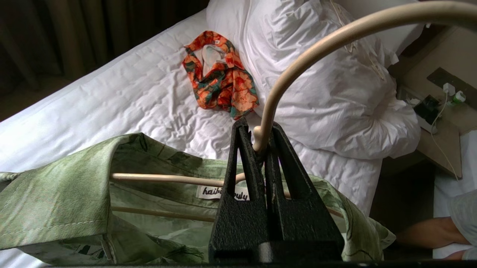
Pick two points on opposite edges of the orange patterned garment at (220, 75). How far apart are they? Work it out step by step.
Actual span ≈ 22.7 cm
Endpoints: (193, 91), (241, 63)
Span in the image = sqrt((241 - 193)^2 + (91 - 63)^2) = 56 px
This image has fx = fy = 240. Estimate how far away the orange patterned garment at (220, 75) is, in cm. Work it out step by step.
Depth = focal length * actual span / span in the image = 240 * 22.7 / 56 = 97.3 cm
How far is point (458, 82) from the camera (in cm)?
140.5
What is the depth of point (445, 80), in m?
1.431
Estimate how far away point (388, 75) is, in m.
1.088
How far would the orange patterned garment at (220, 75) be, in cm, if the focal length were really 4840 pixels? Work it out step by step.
Depth = focal length * actual span / span in the image = 4840 * 22.7 / 56 = 1961.9 cm
